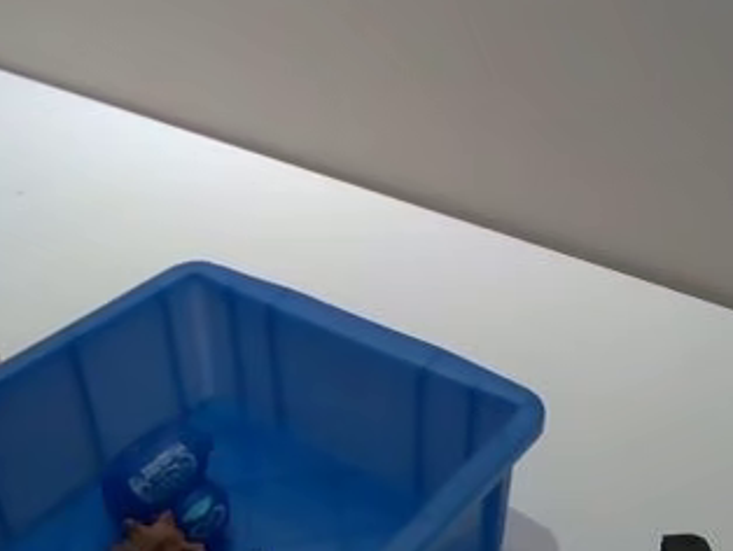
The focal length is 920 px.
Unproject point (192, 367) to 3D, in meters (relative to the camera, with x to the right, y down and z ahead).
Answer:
(-0.077, 0.042, 0.415)

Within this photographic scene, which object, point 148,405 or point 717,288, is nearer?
point 148,405

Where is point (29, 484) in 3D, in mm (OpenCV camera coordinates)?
(-128, 80, 357)

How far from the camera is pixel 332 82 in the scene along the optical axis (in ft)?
2.040

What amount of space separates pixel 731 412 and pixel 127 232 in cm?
36.7

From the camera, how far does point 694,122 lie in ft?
1.576

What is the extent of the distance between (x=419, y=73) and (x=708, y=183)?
0.191 m

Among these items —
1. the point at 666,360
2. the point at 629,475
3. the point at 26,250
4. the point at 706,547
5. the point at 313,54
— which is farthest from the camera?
the point at 313,54

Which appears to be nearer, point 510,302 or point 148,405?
point 148,405

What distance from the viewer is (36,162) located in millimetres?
658

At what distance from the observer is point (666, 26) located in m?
0.470

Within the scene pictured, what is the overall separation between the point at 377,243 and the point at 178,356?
187 mm

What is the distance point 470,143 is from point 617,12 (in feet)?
0.412

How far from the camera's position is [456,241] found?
1.843ft

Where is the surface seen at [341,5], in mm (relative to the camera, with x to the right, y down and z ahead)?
(-14, -168, 591)

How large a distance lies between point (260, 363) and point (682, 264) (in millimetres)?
260

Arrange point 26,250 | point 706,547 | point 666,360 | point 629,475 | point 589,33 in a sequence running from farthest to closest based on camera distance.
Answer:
point 26,250
point 589,33
point 666,360
point 629,475
point 706,547

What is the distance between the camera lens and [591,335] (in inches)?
18.83

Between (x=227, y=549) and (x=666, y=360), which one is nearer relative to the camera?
(x=227, y=549)

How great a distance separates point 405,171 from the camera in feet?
2.007

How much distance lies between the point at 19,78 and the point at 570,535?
0.620 metres

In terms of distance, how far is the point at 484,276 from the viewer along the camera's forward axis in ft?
1.736

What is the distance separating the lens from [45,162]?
0.658 m
